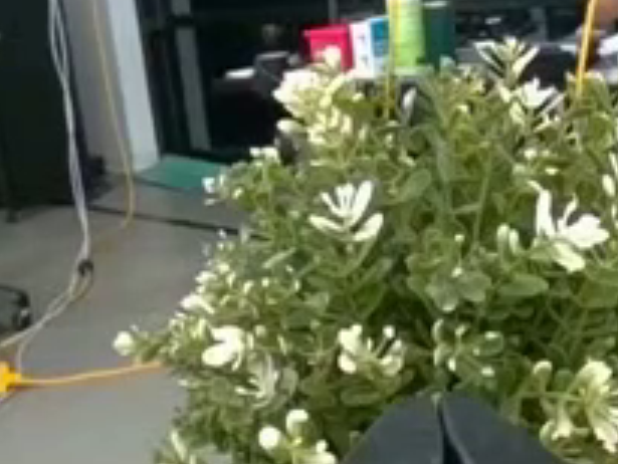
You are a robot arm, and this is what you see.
Which of these two is further from the camera: the point at (149, 152), the point at (348, 341)? Answer: point at (149, 152)
Say the depth of the point at (444, 43). Measure in feet. Leave out the unit. Answer: 8.7
Distance of the point at (200, 7) from the lens (feet)? Leave out the unit. Answer: 15.5
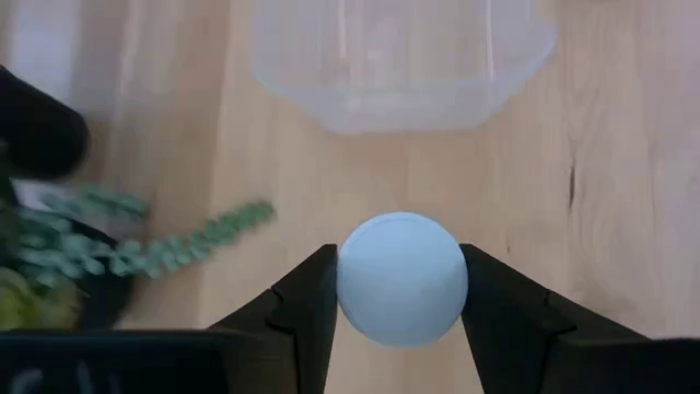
Which of these two is further from the camera: the point at (299, 316), the point at (92, 81)? Answer: point at (92, 81)
Say the depth of the point at (602, 62). Measure in feet. Leave out the unit. Answer: 0.8
Distance of the point at (81, 245) from the lens (feet)? Leave out the unit. Answer: 0.6
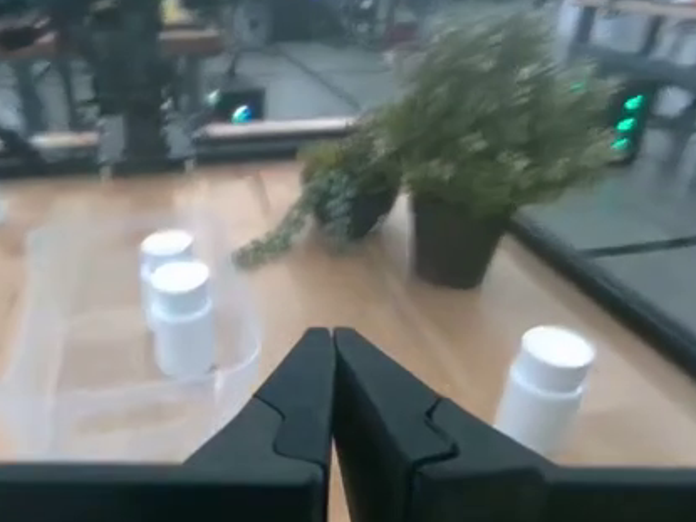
Which of these two is further from the camera: the point at (482, 334), the point at (369, 36)? Answer: point at (369, 36)
Say the depth of the point at (458, 247). Measure in feet. Leave out the unit. Answer: 1.5
Distance of the point at (473, 294) from the lens (feet)? Leave out the unit. Answer: 1.6
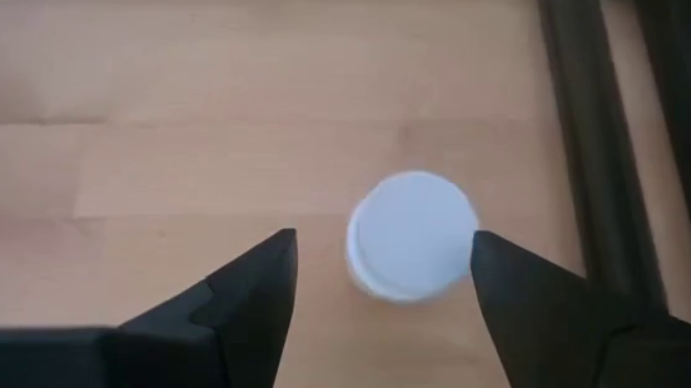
Which of these two is further from the camera: the point at (517, 321), the point at (92, 342)? Answer: point at (517, 321)
Say the depth of the point at (423, 168). Measure in feet. Leave out the unit. Answer: 0.6
Distance of the point at (458, 152) from the lens (feet)? Leave out the unit. Answer: 0.6
